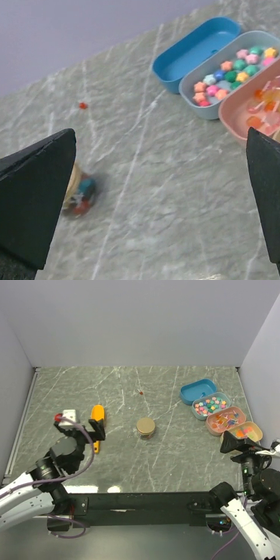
the candies at (82, 194) L-R distance from jaws: Left by 5.5 inches
forward distance from the gripper tips along the gripper's axis to the candies at (82, 194): 4.4 inches
